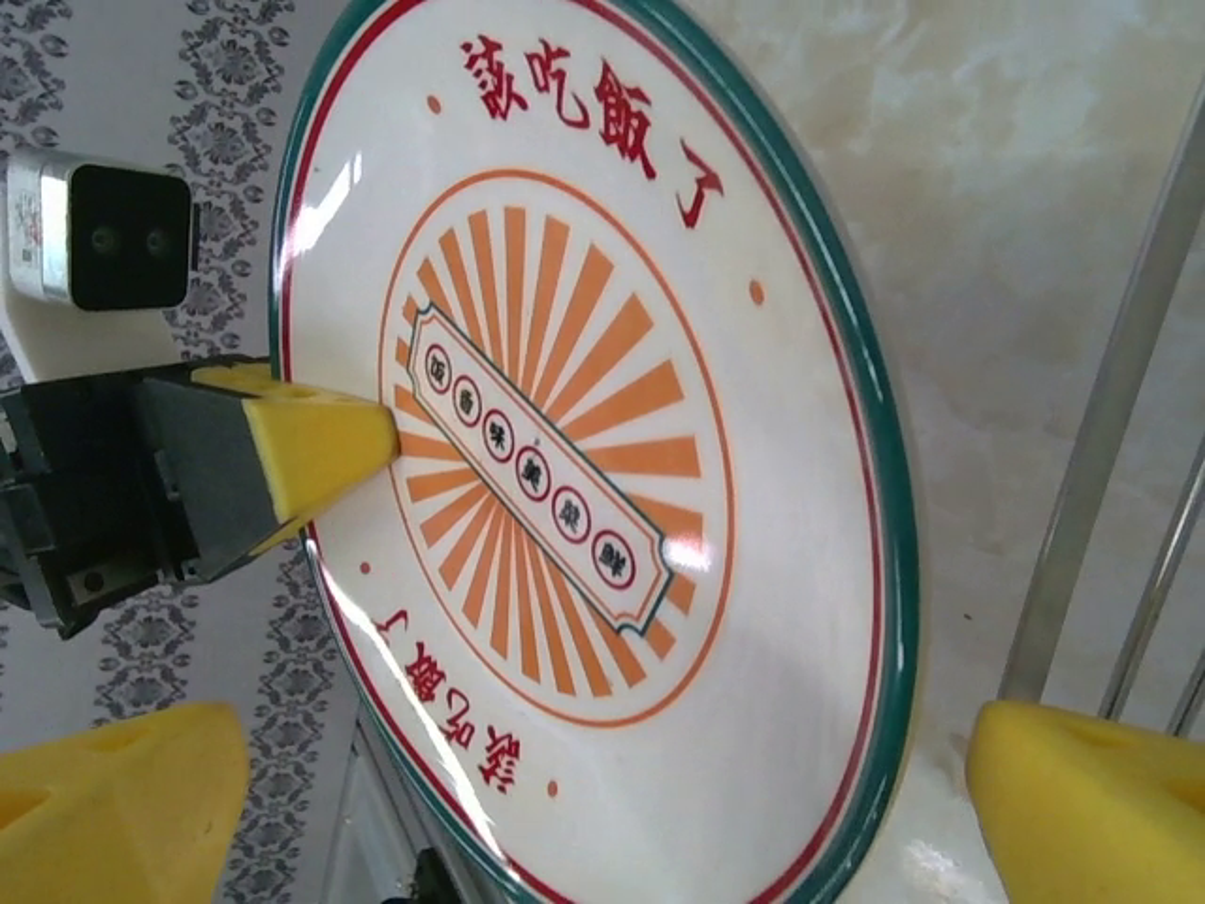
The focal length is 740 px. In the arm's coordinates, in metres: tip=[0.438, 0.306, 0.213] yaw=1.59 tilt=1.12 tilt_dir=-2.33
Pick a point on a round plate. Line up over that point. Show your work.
Round plate: pixel (626, 584)
Going straight down, the gripper lands at: (783, 722)
Offset right in the picture ≈ -0.037 m
Offset up in the picture ≈ 0.023 m
Picture right, in the arm's axes = (cos(yaw), sin(yaw)) = (cos(1.59), sin(1.59)) = (-0.019, 1.000)
Picture up, in the arm's axes = (-sin(yaw), cos(yaw)) = (-1.000, -0.019)
Move = offset right * picture right + offset up * picture up = -0.037 * (-0.019, 1.000) + 0.023 * (-1.000, -0.019) = (-0.022, -0.037) m
Target = tip + move = (0.438, 0.306) + (-0.022, -0.037) = (0.416, 0.269) m
Length of the move = sqrt((-0.022)^2 + (-0.037)^2) = 0.043 m
Lined up before moving (within 0.02 m)? 0.043 >= 0.02, so no
